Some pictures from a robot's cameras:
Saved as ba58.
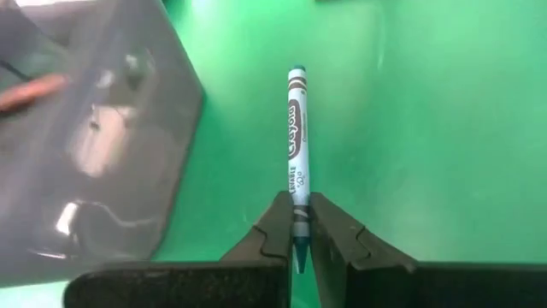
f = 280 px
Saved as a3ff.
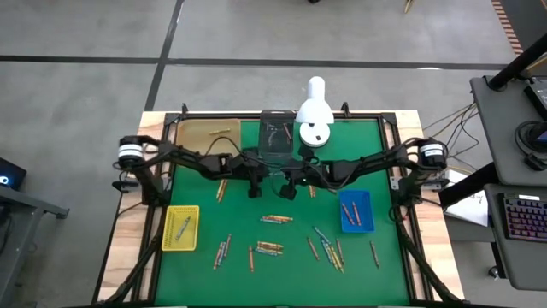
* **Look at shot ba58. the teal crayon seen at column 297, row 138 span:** 81 millimeters
